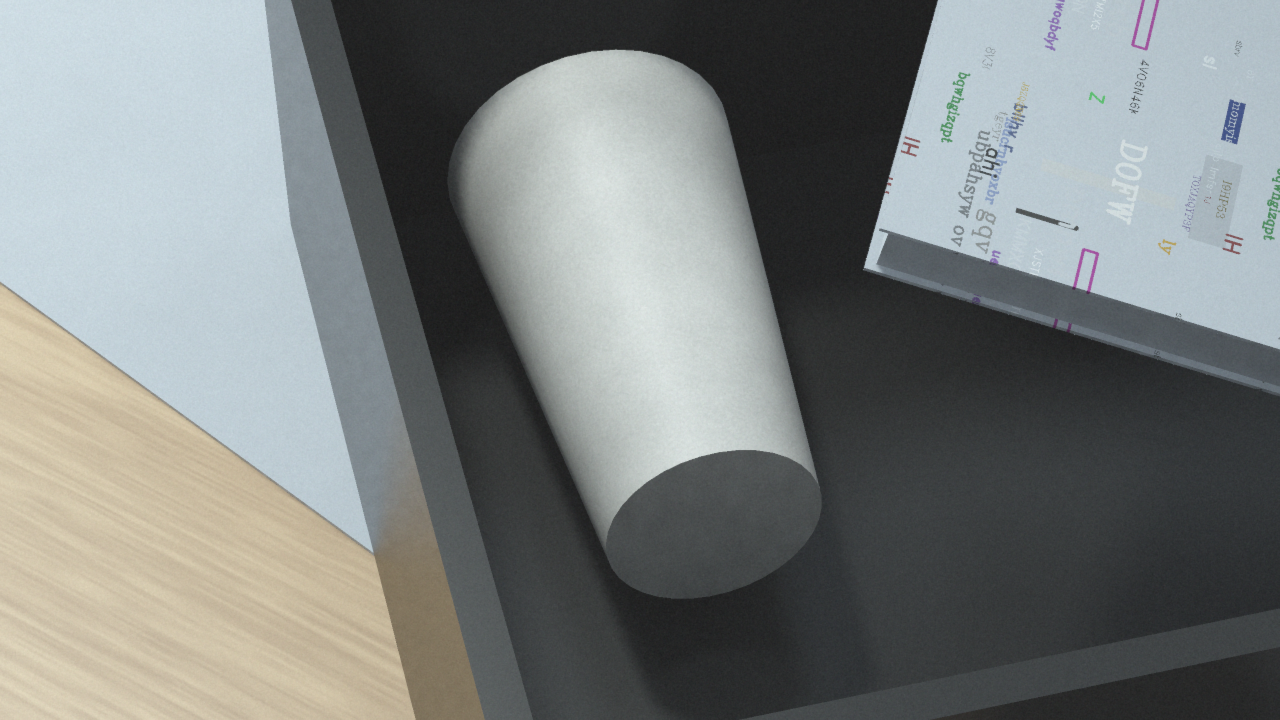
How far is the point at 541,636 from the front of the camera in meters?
0.720

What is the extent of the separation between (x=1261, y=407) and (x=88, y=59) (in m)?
0.303

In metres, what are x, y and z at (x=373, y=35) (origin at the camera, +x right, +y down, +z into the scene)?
(-0.060, -0.073, 0.760)

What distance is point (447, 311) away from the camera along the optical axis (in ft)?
2.572

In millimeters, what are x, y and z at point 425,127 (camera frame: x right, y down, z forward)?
(-50, -54, 785)

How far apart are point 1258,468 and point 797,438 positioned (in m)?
0.118

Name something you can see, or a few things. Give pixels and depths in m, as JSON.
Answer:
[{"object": "cup", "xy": [642, 315], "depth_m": 0.702}]

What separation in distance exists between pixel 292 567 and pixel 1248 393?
21.8cm

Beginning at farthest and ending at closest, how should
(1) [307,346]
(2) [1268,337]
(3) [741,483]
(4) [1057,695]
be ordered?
(1) [307,346] > (3) [741,483] > (2) [1268,337] > (4) [1057,695]

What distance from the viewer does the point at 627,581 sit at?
27.70 inches

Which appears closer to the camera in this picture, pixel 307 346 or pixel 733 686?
pixel 733 686

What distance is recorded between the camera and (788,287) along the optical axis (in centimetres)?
78.8

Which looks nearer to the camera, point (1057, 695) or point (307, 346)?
point (1057, 695)

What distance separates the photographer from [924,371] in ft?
2.527

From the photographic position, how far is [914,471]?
750 mm

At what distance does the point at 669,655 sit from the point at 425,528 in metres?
0.126

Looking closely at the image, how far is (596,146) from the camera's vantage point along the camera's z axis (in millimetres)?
730

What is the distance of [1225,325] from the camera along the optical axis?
2.092 ft
